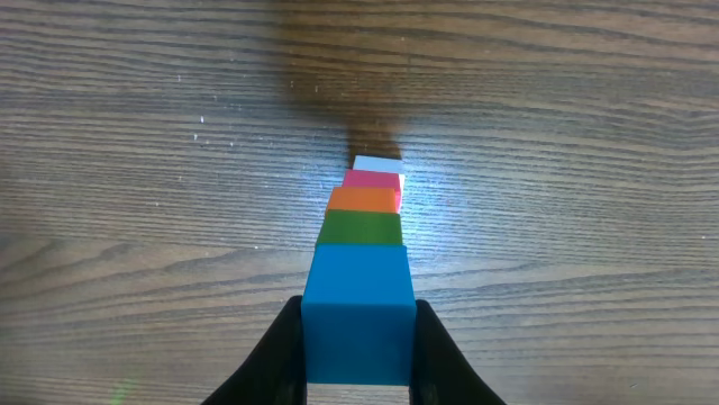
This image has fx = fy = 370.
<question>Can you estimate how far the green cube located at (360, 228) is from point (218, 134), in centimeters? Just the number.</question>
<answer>12.7</answer>
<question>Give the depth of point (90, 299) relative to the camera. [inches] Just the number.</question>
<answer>9.9</answer>
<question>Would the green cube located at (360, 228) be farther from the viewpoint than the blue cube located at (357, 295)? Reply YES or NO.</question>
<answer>YES</answer>
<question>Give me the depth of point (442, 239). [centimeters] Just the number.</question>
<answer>22.0</answer>
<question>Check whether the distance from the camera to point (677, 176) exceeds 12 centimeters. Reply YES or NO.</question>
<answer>YES</answer>
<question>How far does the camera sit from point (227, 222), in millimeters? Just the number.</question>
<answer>224</answer>
